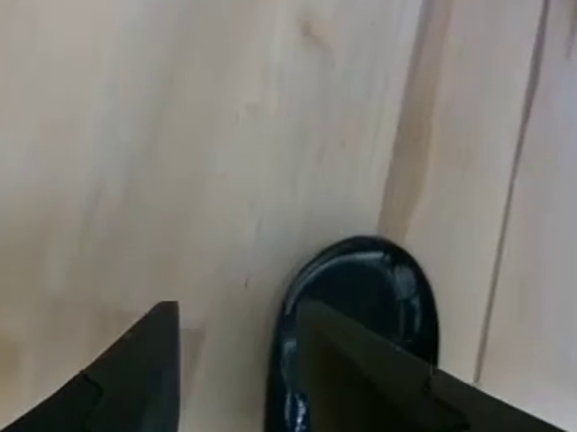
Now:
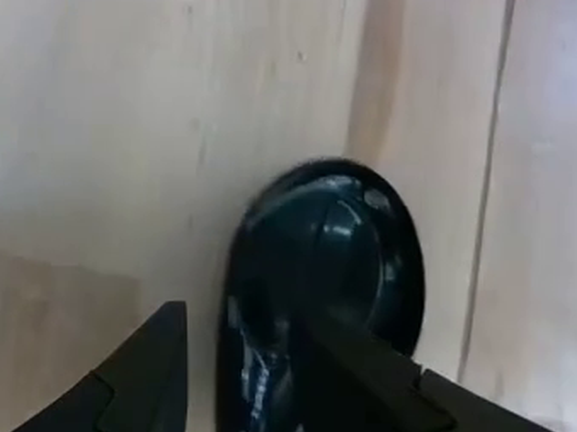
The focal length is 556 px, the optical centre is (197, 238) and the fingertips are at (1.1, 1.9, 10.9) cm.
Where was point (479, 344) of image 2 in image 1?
[488, 386]
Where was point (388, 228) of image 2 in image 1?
[411, 294]
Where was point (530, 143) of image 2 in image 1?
[539, 224]
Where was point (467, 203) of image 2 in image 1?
[480, 272]
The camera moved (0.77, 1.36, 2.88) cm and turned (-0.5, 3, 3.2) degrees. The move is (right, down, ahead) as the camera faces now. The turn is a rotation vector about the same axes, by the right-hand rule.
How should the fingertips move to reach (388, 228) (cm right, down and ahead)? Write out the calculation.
Match in image 1: (411, 294)
Lens distortion: small
With the camera's turn undone = (411, 294) rotated by (0.5, -3, -3.2) degrees = (381, 277)
Disparity in y = 277 - 228 = 49 px
Pixels from centre = 277 - 238 = 39 px
Depth = (focal length · move down - pixels from centre · move ahead) / disparity = (556 · 1.36 - 39 · 2.88) / 49 = (756.16 - 112.32) / 49 = 643.84 / 49 = 13.1 cm
Right of the camera = (x - centre x) · depth / focal length = (388 - 197) · 13.1 / 556 = 4.5 cm
Down from the camera = (y - centre y) · depth / focal length = (228 - 238) · 13.1 / 556 = -0.2 cm
Offset = (right, down, depth) - fingertips = (4.5, -0.2, 13.1) - (1.1, 1.9, 10.9) = (3.4, -2.1, 2.2) cm
Would closing now pinch that exact spot? no
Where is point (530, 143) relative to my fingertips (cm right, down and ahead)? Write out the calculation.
Match in image 1: (539, 224)
Lens distortion: small
With the camera's turn undone = (539, 224) rotated by (0.5, -3, -3.2) degrees = (499, 202)
Disparity in y = 202 - 143 = 59 px
Pixels from centre = 202 - 238 = -36 px
Depth = (focal length · move down - pixels from centre · move ahead) / disparity = (556 · 1.36 - (-36) · 2.88) / 59 = (756.16 - (-103.68)) / 59 = 859.84 / 59 = 14.6 cm
Right of the camera = (x - centre x) · depth / focal length = (530 - 197) · 14.6 / 556 = 8.7 cm
Down from the camera = (y - centre y) · depth / focal length = (143 - 238) · 14.6 / 556 = -2.5 cm
Offset = (right, down, depth) - fingertips = (8.7, -2.5, 14.6) - (1.1, 1.9, 10.9) = (7.6, -4.4, 3.7) cm
Would closing now pinch that exact spot? no
